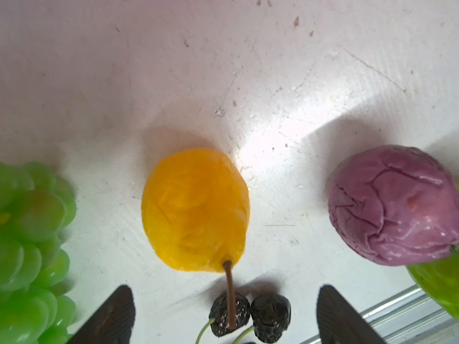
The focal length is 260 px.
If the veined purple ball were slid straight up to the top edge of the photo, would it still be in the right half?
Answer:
yes
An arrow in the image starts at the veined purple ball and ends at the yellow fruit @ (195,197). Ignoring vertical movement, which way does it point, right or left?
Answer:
left
